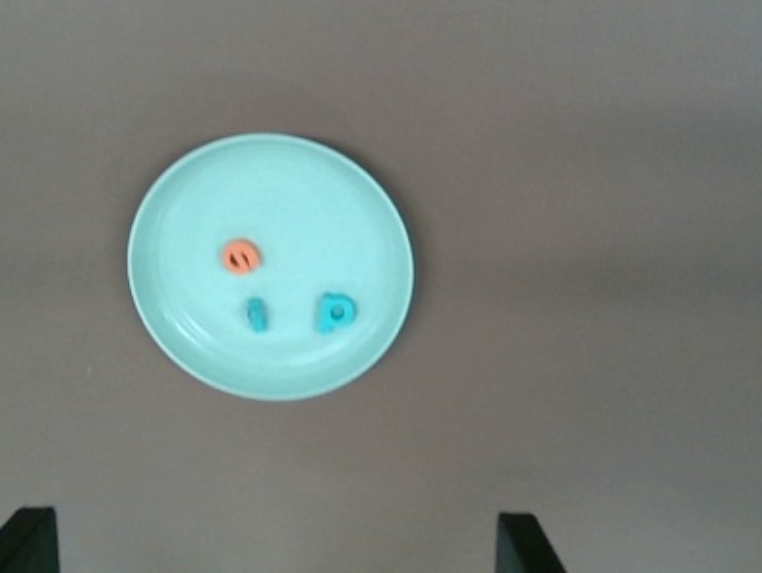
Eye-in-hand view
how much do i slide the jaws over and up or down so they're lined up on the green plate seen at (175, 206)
That's 9.6 centimetres to the left and 5.3 centimetres up.
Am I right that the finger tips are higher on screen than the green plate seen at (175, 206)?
No.
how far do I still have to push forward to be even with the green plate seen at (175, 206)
The green plate seen at (175, 206): 36.6 centimetres.
